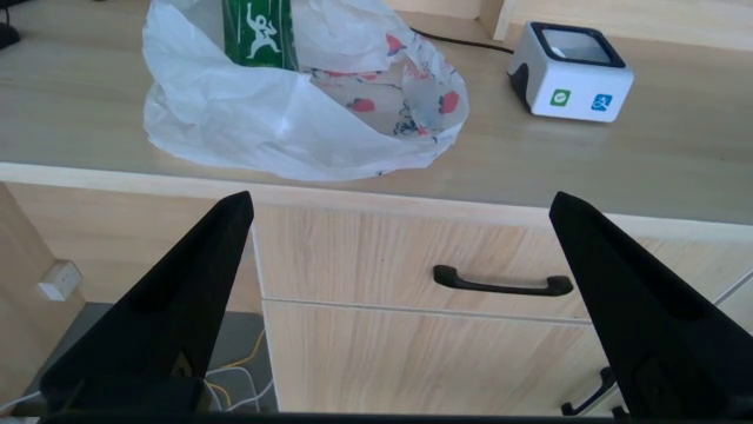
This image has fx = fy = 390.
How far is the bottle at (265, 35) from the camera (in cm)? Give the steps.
Physical size ≈ 5.7 cm
Edges: (225, 35), (292, 35)
Size in the image = 292 - 225 = 67 px
Distance from the camera = focal length × physical size / size in the image = 390 × 5.7 / 67 = 33.2 cm
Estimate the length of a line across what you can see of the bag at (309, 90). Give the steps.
Physical size ≈ 27.3 cm
Edges: (151, 90), (465, 90)
Size in the image = 465 - 151 = 314 px
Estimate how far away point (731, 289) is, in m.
0.361
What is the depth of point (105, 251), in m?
1.016
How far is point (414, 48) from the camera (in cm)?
39.6
